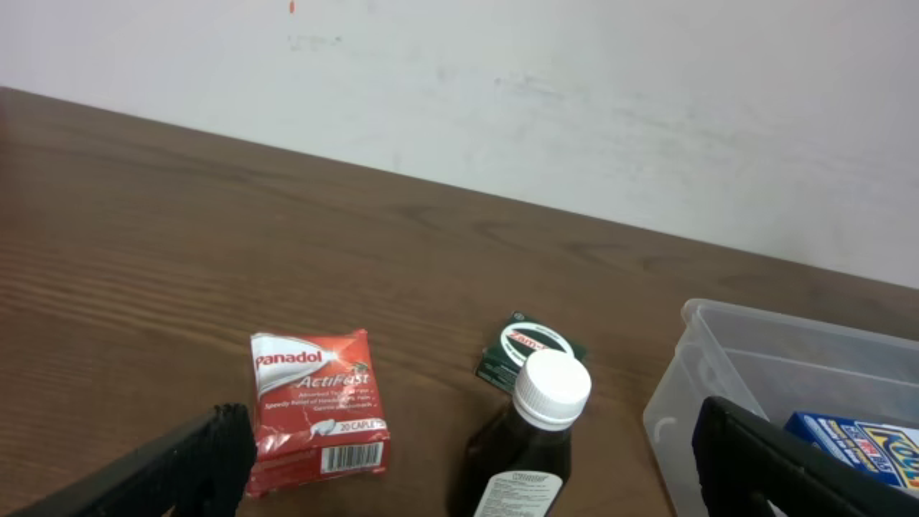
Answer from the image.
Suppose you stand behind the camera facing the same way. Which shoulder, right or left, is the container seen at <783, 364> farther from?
left

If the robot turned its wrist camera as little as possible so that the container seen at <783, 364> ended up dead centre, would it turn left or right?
right

